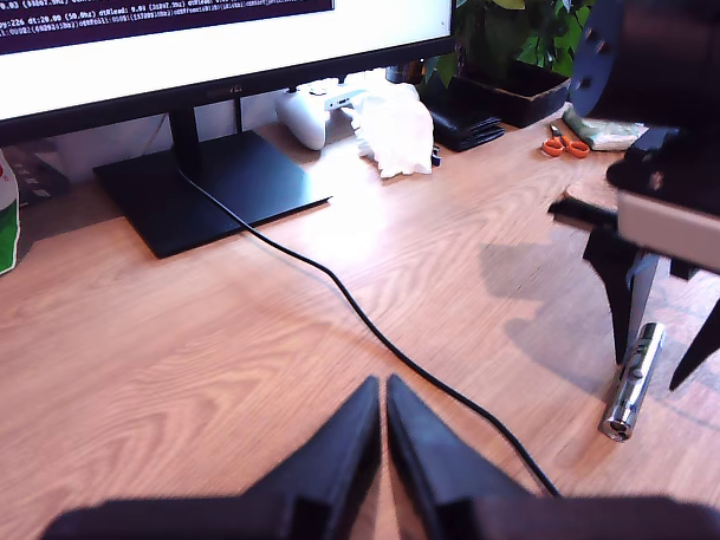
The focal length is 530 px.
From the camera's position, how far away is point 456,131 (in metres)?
0.646

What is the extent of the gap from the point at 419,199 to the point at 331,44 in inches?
6.77

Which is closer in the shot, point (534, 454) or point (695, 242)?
point (695, 242)

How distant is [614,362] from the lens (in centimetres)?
38.6

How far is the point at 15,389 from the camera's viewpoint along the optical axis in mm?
351

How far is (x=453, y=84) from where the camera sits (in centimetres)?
75.4

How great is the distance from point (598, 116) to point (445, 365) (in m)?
0.192

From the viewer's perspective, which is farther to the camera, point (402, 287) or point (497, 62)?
point (497, 62)

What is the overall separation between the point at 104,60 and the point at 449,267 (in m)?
0.313

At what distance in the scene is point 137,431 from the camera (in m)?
0.328

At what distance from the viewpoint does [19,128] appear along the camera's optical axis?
38.5 cm

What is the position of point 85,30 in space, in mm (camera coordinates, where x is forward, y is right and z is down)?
(382, -191, -168)

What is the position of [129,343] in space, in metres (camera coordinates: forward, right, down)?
(0.387, -0.165, 0.053)

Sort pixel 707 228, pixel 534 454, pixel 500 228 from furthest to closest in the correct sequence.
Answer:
pixel 500 228, pixel 534 454, pixel 707 228

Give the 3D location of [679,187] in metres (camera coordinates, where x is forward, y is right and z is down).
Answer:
(0.237, 0.142, -0.037)

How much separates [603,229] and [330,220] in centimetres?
26.5

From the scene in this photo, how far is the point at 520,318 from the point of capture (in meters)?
0.420

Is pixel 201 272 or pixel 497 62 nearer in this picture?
pixel 201 272

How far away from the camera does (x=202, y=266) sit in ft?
1.508

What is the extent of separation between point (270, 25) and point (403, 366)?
1.011ft

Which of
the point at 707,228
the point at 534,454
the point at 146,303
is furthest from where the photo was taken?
the point at 146,303

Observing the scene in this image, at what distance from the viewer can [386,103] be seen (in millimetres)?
615

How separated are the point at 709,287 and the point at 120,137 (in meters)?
0.586
